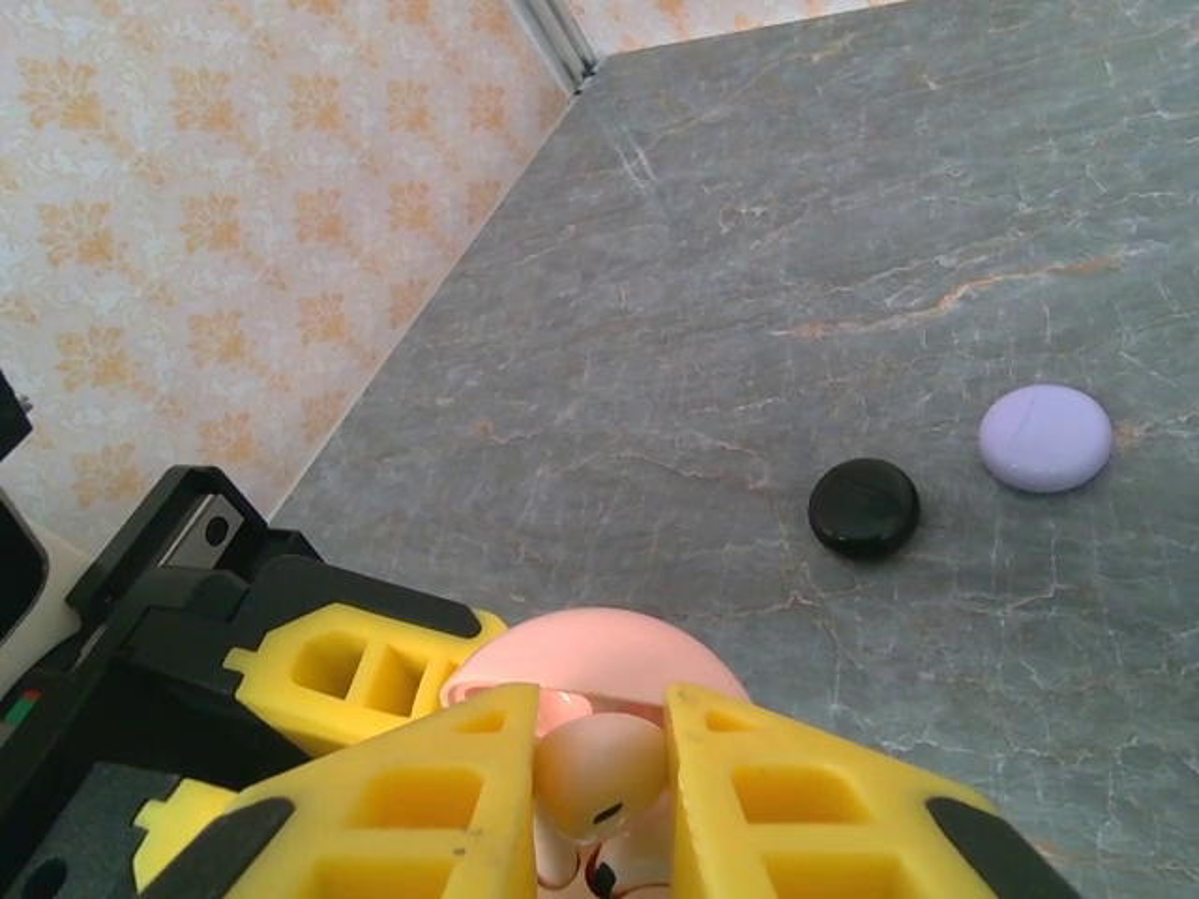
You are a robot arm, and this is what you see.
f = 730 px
Query: Compute the position of the glossy pink bud relative to the camera in inches. Axis convention: x right, y down, z forward.
Result: (0.0, 1.6, 3.3)
